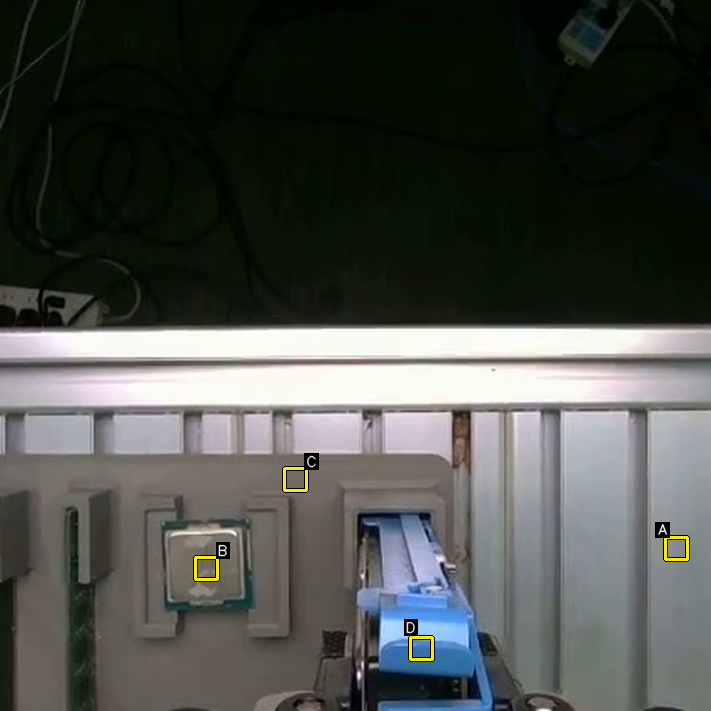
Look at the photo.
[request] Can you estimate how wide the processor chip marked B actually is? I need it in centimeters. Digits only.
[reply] 3.7
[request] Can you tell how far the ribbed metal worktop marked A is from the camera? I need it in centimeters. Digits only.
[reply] 29.9
